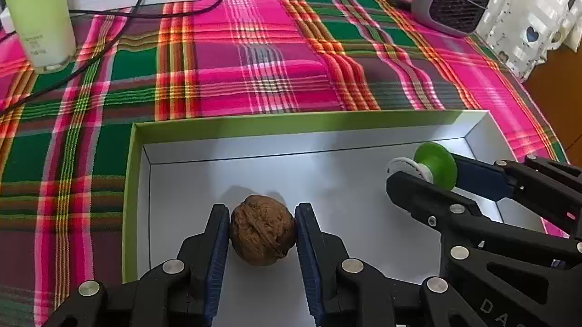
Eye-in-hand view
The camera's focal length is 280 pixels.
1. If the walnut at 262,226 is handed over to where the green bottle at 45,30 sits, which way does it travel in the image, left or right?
left
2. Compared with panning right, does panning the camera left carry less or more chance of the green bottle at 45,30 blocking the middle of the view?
more
